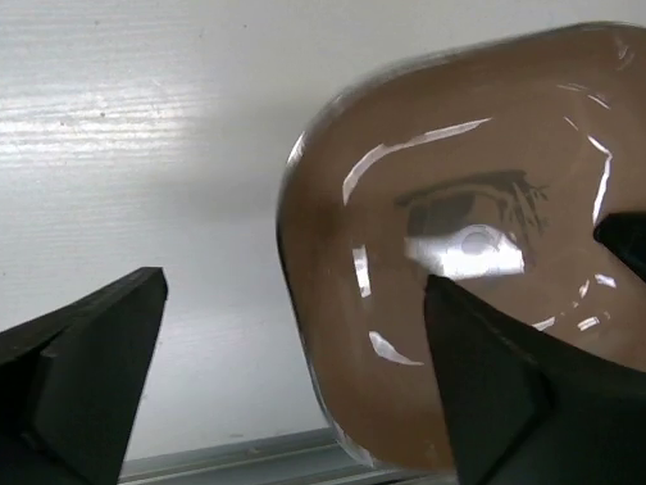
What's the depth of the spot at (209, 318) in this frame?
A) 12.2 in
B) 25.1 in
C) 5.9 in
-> A
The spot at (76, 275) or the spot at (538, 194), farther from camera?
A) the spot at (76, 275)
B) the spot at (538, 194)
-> A
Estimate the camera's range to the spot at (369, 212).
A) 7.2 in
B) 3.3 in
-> A
